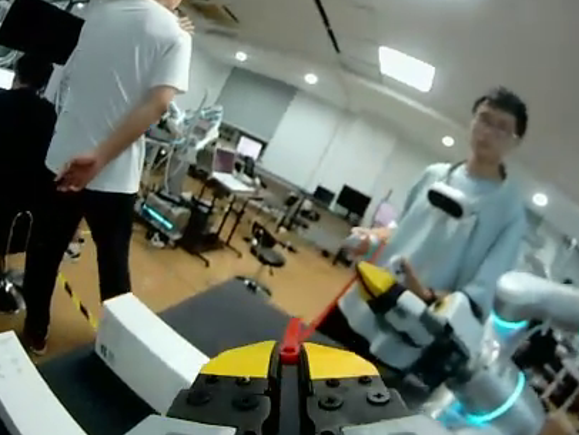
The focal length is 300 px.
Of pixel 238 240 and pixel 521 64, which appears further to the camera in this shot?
pixel 238 240

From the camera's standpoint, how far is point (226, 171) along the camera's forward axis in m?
2.61

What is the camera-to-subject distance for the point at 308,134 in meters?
5.25

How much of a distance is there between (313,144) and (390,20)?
322.6cm

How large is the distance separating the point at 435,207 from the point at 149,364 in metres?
0.82

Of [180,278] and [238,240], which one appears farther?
[238,240]

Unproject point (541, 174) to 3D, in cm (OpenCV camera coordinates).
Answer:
(335.9, -55.9, 297.6)

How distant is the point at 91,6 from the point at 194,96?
2.73 meters

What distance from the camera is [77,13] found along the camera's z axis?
3.15 metres

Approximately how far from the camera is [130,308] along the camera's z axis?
37.8cm

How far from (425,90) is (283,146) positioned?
2.94m

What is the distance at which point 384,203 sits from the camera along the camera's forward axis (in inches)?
171.23

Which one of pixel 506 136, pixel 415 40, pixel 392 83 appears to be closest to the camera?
pixel 506 136

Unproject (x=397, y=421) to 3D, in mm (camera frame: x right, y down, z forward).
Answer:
(22, 43, 50)

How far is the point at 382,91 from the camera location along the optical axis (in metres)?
3.51

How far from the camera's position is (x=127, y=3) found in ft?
2.18

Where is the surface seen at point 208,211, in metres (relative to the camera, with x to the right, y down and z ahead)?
(-0.754, -0.052, 2.768)

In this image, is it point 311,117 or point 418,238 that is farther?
point 311,117

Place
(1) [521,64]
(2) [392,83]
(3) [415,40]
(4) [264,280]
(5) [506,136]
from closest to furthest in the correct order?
(5) [506,136] < (1) [521,64] < (3) [415,40] < (4) [264,280] < (2) [392,83]

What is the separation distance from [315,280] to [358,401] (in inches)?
142.48

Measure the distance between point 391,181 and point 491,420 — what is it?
4.82m

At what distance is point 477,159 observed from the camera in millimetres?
748

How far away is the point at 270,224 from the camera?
15.887 ft
